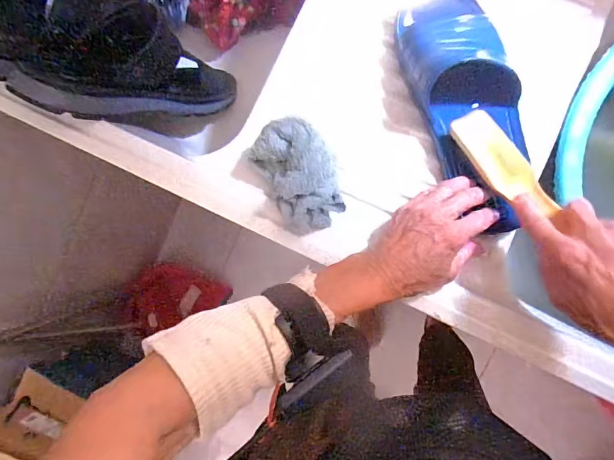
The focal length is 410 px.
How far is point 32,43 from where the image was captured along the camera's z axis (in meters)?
0.452

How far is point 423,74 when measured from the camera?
39.2 cm

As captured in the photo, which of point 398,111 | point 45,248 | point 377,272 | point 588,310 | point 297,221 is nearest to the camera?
point 588,310

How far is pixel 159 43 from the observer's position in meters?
0.516

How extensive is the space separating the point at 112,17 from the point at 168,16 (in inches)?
4.03

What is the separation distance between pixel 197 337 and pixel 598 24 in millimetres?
516

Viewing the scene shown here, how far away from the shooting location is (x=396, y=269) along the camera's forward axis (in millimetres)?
340

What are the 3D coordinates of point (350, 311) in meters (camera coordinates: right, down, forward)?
(0.035, 0.066, 0.329)

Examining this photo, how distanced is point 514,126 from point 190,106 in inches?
15.38

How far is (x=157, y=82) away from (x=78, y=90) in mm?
94

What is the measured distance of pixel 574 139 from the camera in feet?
1.357

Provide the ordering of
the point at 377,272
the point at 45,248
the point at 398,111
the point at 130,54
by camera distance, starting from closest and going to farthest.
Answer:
the point at 377,272, the point at 398,111, the point at 130,54, the point at 45,248

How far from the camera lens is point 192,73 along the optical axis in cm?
53.7

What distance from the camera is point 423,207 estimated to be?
35.3 cm

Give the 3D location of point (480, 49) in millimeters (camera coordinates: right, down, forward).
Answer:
(173, -179, 403)

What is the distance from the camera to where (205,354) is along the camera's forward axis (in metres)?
0.266

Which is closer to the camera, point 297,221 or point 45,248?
point 297,221

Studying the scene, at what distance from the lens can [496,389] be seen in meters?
1.132

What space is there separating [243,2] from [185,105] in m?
0.177

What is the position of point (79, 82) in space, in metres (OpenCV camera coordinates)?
(-0.245, -0.159, 0.449)

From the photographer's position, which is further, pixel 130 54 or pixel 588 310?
pixel 130 54

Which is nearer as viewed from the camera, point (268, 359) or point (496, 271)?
point (268, 359)

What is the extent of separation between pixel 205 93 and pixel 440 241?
383 millimetres
